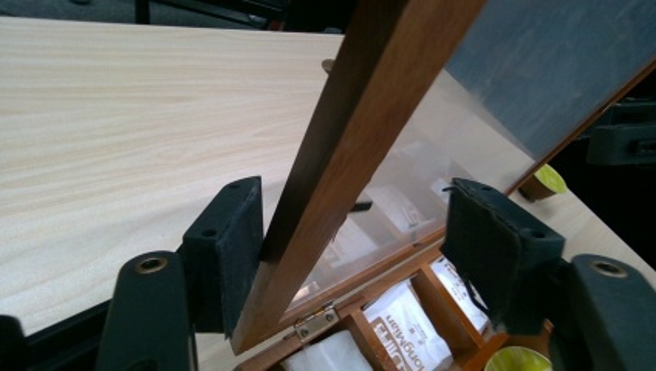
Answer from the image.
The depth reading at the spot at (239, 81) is 346 mm.
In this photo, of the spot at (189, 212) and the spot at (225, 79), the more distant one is the spot at (225, 79).
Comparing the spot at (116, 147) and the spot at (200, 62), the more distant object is the spot at (200, 62).
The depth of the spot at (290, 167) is 298 mm.
